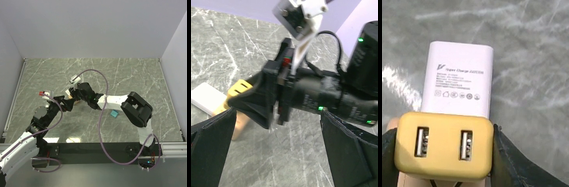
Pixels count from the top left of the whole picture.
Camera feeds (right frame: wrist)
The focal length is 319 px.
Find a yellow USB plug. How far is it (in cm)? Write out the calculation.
Pixel: (443, 142)
Opposite edges: (441, 179), (446, 114)
Size in pixels = sqrt((446 - 441)^2 + (179 - 114)^2) = 65 px
Real size ≈ 2.7 cm
Distance = focal length * real size / size in pixels = 319 * 2.7 / 65 = 13.3 cm
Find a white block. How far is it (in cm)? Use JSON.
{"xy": [461, 78], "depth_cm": 21.4}
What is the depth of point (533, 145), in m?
0.230
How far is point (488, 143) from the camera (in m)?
0.130
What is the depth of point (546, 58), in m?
0.249
